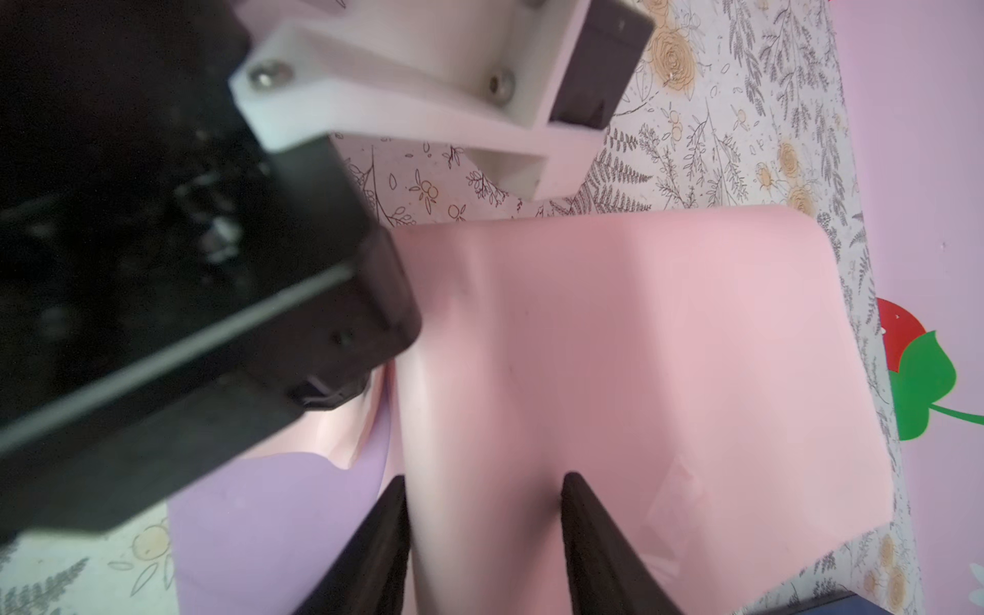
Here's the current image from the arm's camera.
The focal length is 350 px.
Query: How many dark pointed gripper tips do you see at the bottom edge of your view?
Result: There are two dark pointed tips.
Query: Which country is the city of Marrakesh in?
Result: Morocco
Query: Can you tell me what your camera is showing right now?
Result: I see my gripper over a smooth pink sheet-like item, with a purple one beside it, on a surface printed with flowers and ferns.
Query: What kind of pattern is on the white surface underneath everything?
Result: Line-drawn flowers, ferns and leaves
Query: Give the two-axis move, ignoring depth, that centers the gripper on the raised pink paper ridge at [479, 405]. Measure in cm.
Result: 0.1 left; 2.2 up
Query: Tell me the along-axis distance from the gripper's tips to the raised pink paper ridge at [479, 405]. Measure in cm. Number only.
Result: 0.9
